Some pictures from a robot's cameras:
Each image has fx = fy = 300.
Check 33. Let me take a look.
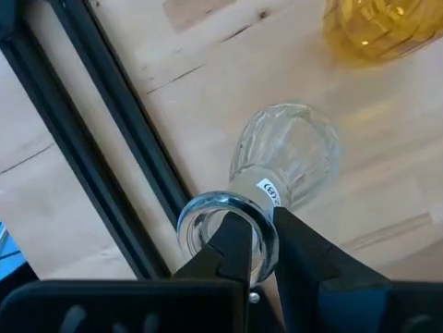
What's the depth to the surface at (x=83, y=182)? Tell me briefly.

The z-distance from the camera to the surface at (x=83, y=182) is 0.256 metres.

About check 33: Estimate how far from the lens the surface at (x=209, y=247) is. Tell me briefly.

The camera sees the surface at (x=209, y=247) at a depth of 0.073 metres.

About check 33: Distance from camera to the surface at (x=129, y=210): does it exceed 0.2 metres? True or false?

True.

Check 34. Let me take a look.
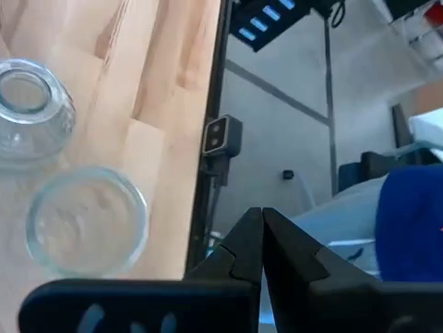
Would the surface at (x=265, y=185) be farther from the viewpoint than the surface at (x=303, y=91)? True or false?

False.

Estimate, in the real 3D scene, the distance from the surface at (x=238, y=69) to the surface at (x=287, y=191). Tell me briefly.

The Euclidean distance from the surface at (x=238, y=69) to the surface at (x=287, y=191) measures 0.757 metres.

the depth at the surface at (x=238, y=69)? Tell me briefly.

The range from the camera to the surface at (x=238, y=69) is 1.744 metres.

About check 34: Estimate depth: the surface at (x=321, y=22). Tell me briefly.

The distance from the camera to the surface at (x=321, y=22) is 2.604 metres.

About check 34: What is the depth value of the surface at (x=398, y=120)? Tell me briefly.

The surface at (x=398, y=120) is at a depth of 3.056 metres.

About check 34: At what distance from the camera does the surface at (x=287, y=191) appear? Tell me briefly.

The camera is separated from the surface at (x=287, y=191) by 1.704 metres.

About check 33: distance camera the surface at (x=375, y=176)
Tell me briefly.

The distance between the lens and the surface at (x=375, y=176) is 0.234 metres.

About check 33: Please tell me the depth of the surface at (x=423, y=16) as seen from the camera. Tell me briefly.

Measured from the camera, the surface at (x=423, y=16) is 0.125 metres away.

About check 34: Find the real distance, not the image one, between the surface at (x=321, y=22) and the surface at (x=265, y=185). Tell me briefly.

Measured in 3D, the distance from the surface at (x=321, y=22) to the surface at (x=265, y=185) is 1.815 metres.

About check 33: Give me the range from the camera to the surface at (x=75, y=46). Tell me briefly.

The estimated depth of the surface at (x=75, y=46) from the camera is 0.229 metres.

